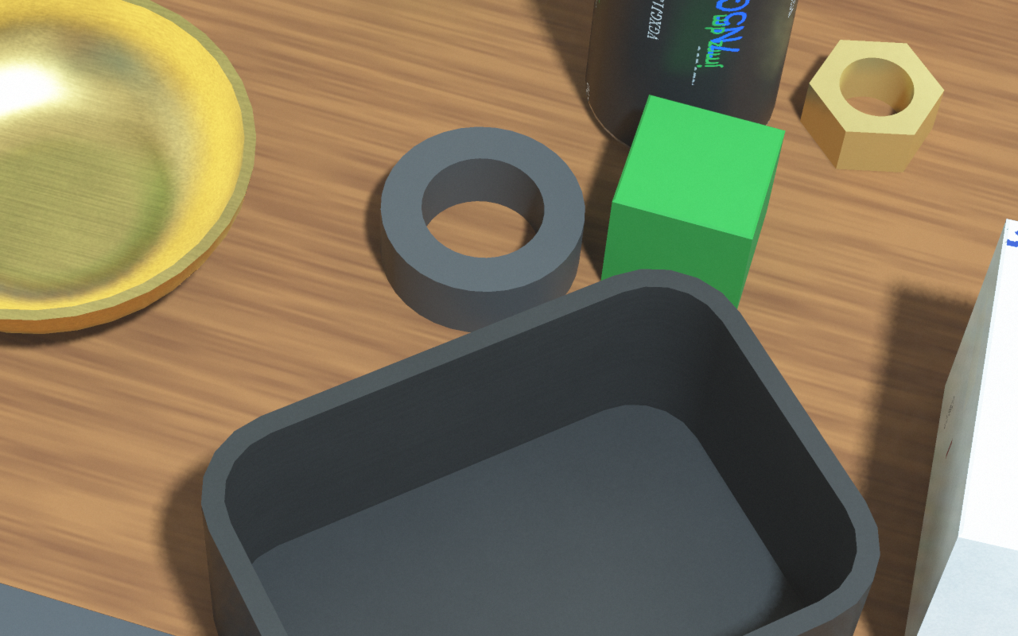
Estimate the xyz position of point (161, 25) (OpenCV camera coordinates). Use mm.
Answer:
(-92, -78, 661)

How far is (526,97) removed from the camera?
0.690 m

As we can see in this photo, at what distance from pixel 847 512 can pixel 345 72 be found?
0.213 meters

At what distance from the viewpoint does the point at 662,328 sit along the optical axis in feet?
1.975

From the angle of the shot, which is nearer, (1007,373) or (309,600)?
(1007,373)

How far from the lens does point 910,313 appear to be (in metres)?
0.655

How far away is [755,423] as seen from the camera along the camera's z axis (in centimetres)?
58.7

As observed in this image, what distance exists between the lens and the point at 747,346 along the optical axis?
58.0 cm

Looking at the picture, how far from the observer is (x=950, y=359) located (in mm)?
648

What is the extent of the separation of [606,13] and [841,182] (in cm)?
8.4

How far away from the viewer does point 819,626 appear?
0.541 m

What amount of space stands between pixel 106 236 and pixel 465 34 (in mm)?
121

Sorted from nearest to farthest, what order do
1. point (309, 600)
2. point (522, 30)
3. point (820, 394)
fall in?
point (309, 600) → point (820, 394) → point (522, 30)

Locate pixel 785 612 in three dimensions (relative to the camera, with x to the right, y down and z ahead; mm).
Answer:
(67, 71, 601)

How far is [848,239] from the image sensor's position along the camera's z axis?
0.668 metres

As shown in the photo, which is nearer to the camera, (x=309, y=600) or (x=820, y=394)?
(x=309, y=600)

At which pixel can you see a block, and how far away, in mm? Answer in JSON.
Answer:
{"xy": [693, 195], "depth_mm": 628}

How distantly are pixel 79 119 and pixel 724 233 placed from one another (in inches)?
7.10
